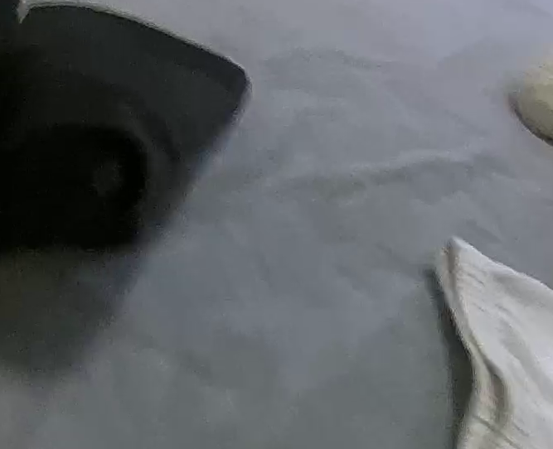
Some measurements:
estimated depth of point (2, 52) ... 16.4 centimeters.
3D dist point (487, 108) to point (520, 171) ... 8.2 centimeters.
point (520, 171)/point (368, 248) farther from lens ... Point (520, 171).
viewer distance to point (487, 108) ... 47.2 centimeters.
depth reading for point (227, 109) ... 32.6 centimeters.
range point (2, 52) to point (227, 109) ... 17.1 centimeters.
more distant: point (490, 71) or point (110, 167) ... Point (490, 71).
